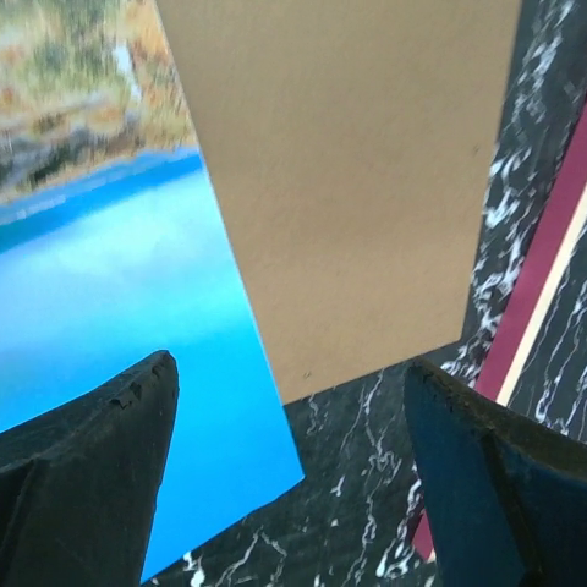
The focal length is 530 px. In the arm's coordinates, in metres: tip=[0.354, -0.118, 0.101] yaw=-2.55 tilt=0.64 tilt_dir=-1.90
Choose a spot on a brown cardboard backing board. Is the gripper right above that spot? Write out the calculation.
Brown cardboard backing board: at (344, 92)
Spot straight below the gripper: (186, 257)
Offset right in the image ≈ 0.073 m
Offset up in the image ≈ 0.057 m
Image right, in the arm's axes = (cos(yaw), sin(yaw)) = (cos(-2.55), sin(-2.55)) = (-0.830, -0.558)
Image up, in the arm's axes = (-sin(yaw), cos(yaw)) = (0.558, -0.830)
Move = offset right × image right + offset up × image up = 0.073 × (-0.830, -0.558) + 0.057 × (0.558, -0.830) = (-0.029, -0.088) m
Goal = tip + move = (0.354, -0.118) + (-0.029, -0.088) = (0.325, -0.206) m
Distance to move = √((-0.029)² + (-0.088)²) = 0.093 m
Lined up (within 0.02 m)? 0.093 ≥ 0.02, so no
